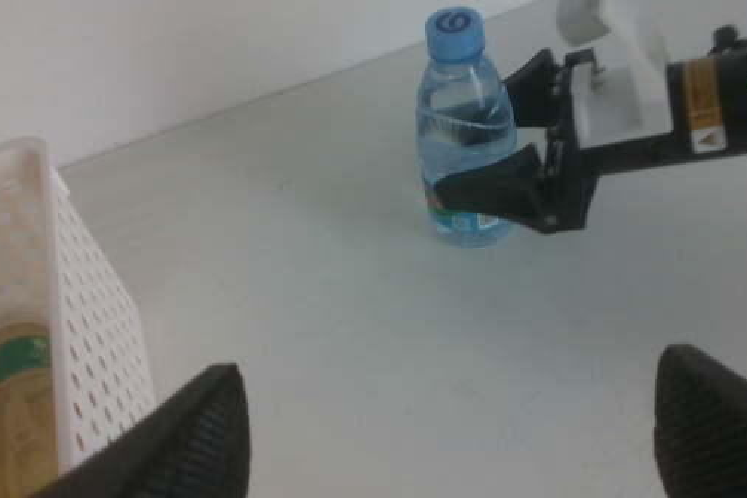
The yellowish bottle at column 17, row 368 lies to the gripper's left.
The gripper's remaining advance to be level with the yellowish bottle at column 17, row 368 is 23 centimeters.
